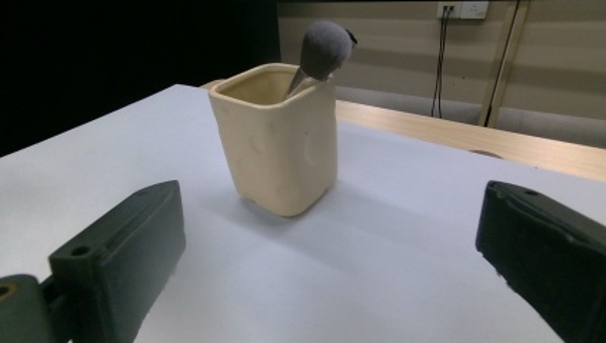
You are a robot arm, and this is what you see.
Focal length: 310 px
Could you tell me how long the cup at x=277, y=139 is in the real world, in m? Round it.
0.14 meters
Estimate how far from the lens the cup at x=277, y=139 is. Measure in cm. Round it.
22 centimeters
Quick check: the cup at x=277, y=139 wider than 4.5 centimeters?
yes
